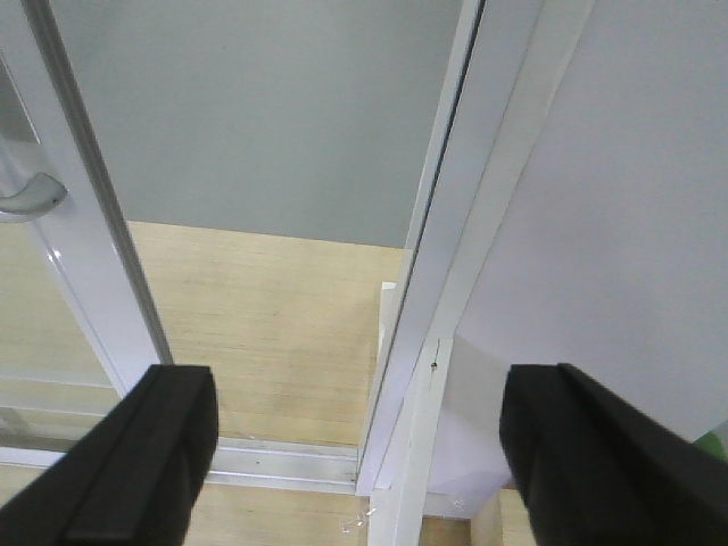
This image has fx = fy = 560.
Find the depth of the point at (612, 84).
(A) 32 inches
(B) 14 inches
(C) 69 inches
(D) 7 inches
(B)
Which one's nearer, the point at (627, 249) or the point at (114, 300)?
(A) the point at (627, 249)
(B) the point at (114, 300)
(A)
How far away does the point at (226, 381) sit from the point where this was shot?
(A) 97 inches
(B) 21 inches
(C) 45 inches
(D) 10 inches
(C)
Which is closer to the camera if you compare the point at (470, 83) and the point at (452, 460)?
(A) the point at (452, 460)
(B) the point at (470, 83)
(B)
